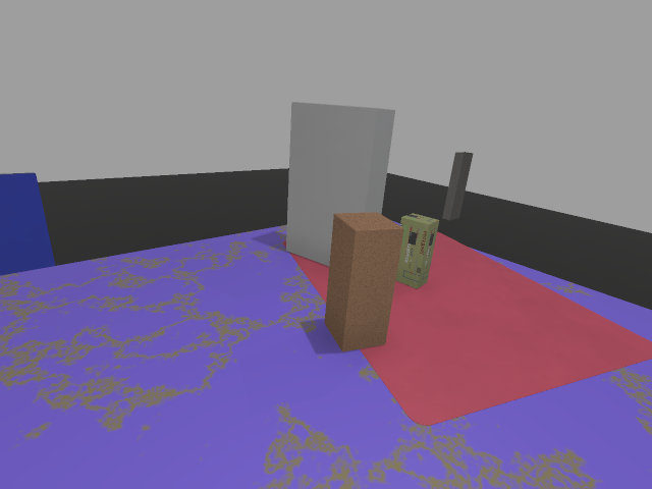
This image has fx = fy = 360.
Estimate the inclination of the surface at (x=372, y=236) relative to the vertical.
0 degrees

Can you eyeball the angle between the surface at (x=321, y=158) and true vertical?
0 degrees

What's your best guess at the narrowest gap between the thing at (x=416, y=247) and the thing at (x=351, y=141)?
3.8 cm

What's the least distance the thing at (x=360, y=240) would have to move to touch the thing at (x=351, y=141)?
10.1 cm

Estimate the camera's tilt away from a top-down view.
69 degrees

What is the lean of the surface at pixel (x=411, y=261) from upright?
0 degrees

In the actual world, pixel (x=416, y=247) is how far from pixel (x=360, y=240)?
17.8 cm

